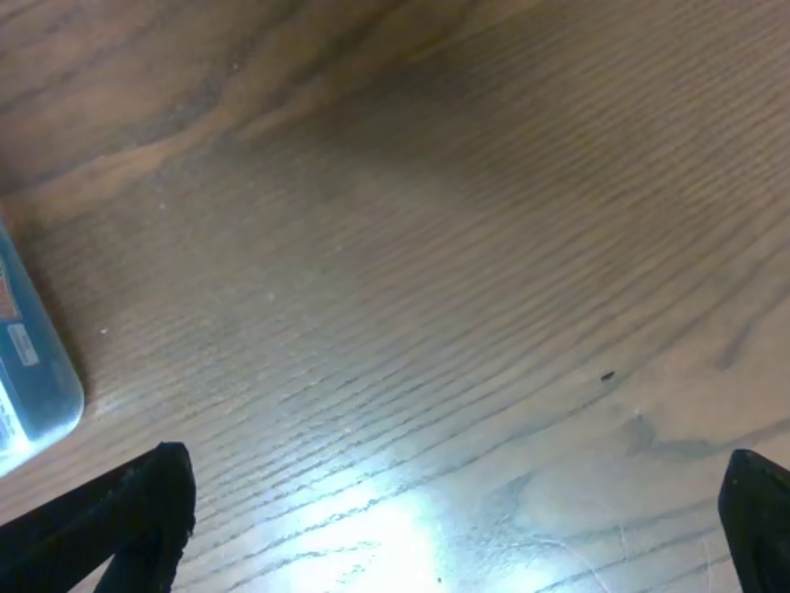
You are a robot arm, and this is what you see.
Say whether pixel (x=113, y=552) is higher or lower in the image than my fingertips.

Pixel (x=113, y=552) is lower in the image.

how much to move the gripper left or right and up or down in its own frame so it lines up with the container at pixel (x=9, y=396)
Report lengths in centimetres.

The alignment correction needed for the container at pixel (x=9, y=396) in the gripper's frame is 15.5 cm left and 3.7 cm down.

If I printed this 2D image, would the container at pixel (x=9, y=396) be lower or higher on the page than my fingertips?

The container at pixel (x=9, y=396) is higher in the 2D image.

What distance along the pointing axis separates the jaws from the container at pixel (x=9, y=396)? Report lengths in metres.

That'd be 0.079 m.

